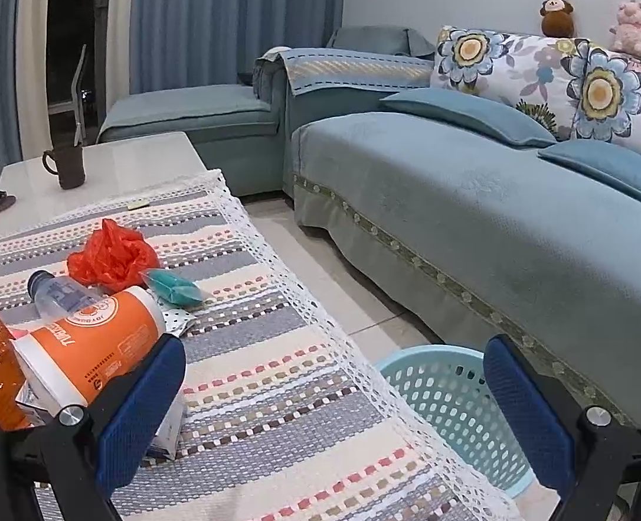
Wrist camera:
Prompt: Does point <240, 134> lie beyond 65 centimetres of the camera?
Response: yes

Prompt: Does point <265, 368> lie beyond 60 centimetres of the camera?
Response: no

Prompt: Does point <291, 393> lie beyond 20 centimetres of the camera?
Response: yes

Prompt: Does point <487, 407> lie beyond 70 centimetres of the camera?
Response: no

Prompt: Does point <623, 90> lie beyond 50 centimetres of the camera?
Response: yes

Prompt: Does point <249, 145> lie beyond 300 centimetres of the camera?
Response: no

